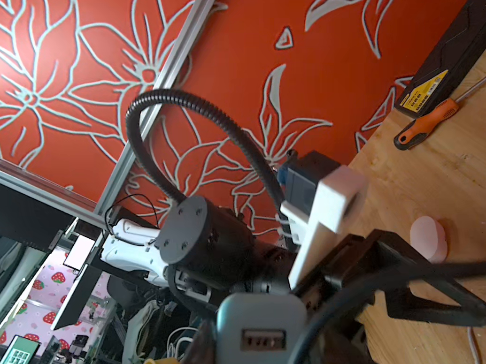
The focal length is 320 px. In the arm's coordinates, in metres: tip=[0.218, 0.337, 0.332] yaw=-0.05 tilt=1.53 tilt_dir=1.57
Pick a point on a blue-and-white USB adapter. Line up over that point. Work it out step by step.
Blue-and-white USB adapter: at (251, 317)
Spot straight below the gripper: (266, 337)
Offset right in the image ≈ 0.005 m (measured in the arm's xy plane; from this camera angle, the point appears left of the landing spot)
Offset up in the image ≈ -0.001 m
Image right, in the arm's axes = (cos(yaw), sin(yaw)) = (cos(-0.05), sin(-0.05)) = (0.999, -0.050)
Image up, in the arm's axes = (-sin(yaw), cos(yaw)) = (0.050, 0.999)
Move = offset right · image right + offset up · image up = 0.005 · (0.999, -0.050) + (-0.001) · (0.050, 0.999) = (0.005, -0.001) m
Goal = tip + move = (0.218, 0.337) + (0.005, -0.001) = (0.223, 0.336) m
Length of the move = √(0.005² + (-0.001)²) = 0.005 m
Lined up to begin with (within 0.02 m)? 0.005 < 0.02, so yes
